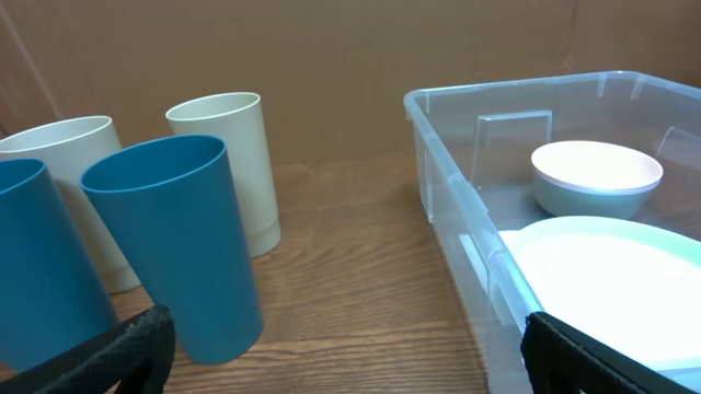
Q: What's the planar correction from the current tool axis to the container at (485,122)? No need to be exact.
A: right by 16 cm, down by 4 cm
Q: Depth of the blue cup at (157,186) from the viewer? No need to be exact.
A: 20 cm
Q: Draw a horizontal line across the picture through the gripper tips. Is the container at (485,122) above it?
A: yes
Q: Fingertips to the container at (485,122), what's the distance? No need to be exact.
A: 40 cm
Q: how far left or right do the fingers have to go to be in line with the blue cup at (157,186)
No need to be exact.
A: left by 11 cm
